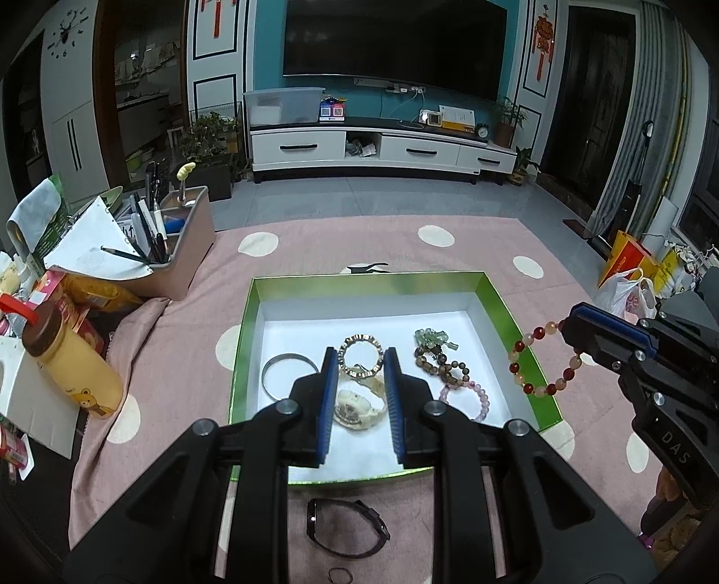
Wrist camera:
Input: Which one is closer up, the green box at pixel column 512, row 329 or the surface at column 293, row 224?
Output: the green box at pixel column 512, row 329
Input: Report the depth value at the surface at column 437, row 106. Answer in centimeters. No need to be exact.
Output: 177 centimeters
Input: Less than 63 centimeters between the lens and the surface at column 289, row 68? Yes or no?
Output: no
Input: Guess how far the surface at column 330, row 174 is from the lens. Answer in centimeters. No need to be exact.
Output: 179 centimeters
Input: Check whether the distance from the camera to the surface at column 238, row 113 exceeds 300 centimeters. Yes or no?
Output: no
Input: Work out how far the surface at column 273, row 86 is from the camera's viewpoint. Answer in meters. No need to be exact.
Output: 1.48 meters
